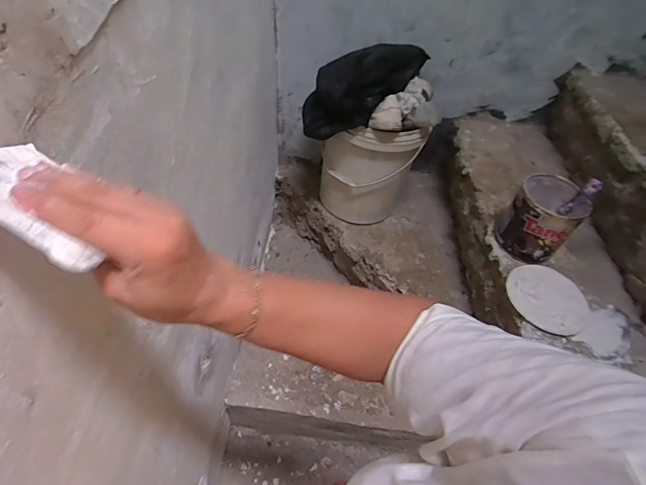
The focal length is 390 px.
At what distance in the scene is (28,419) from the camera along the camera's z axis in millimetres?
327

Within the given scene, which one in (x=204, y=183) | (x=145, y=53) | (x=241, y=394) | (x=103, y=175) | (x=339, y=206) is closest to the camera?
(x=103, y=175)

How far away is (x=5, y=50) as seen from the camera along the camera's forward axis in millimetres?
252

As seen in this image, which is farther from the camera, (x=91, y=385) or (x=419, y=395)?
(x=91, y=385)

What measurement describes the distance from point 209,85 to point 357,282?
29.96 inches

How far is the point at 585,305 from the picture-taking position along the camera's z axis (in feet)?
2.772

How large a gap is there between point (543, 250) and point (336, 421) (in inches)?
26.39

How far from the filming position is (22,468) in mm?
328

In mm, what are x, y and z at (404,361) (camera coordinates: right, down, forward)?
(71, 103, 338)

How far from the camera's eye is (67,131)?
32.8 centimetres

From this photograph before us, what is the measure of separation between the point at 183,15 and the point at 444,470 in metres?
0.583

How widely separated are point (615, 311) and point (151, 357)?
91.9 cm

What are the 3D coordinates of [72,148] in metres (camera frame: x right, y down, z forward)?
(-0.216, -0.081, 0.337)

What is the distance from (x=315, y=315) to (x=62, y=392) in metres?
0.256

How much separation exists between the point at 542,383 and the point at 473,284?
82.5 cm

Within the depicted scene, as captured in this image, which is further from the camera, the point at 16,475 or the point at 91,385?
the point at 91,385

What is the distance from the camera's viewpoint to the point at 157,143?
0.485m

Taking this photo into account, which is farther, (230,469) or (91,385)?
(230,469)

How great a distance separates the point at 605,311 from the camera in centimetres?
83.9

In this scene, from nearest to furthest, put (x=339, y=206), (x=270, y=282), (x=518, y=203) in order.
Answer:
(x=270, y=282), (x=518, y=203), (x=339, y=206)

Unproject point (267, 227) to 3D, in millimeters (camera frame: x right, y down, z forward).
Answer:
(-190, -53, 1335)

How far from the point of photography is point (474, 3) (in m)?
0.942

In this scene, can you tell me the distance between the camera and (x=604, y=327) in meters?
0.811
